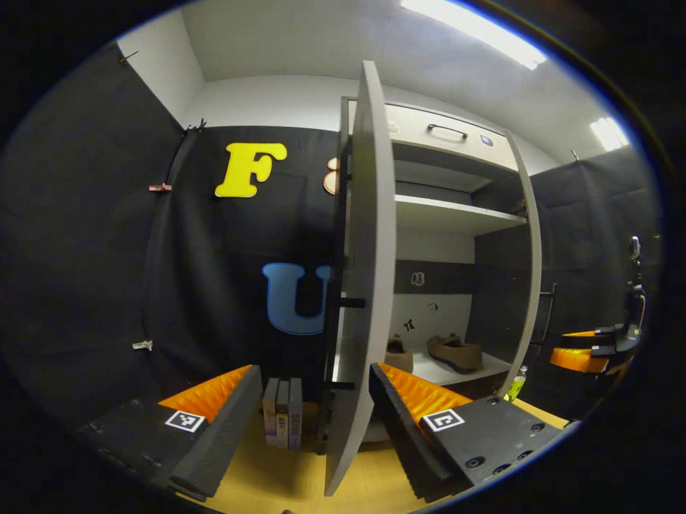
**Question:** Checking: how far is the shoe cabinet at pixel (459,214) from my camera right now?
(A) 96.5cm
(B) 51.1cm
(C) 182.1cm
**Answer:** (B)

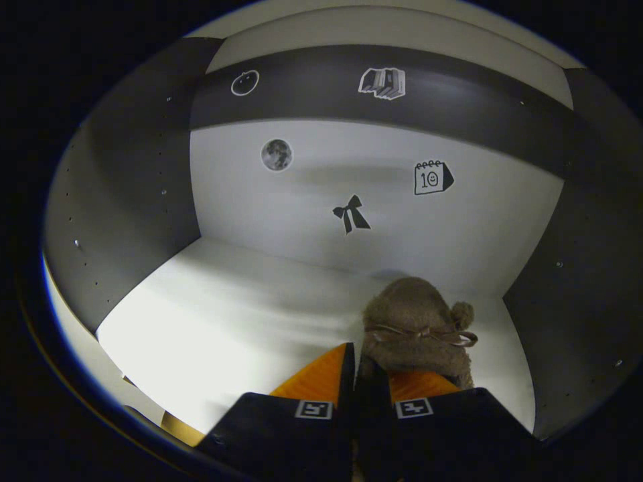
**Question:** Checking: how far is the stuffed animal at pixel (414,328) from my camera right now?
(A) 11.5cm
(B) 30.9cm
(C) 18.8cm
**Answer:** (A)

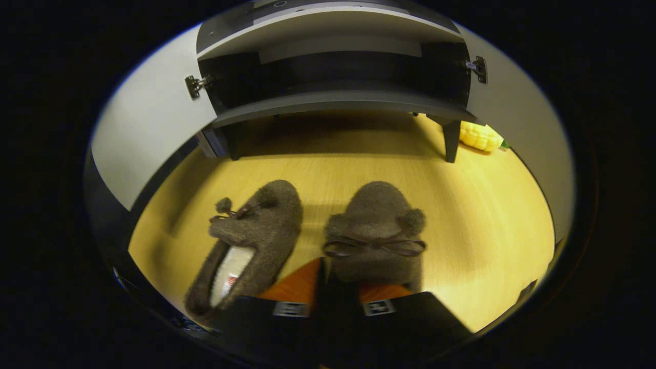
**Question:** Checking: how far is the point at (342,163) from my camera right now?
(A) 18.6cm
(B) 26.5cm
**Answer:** (B)

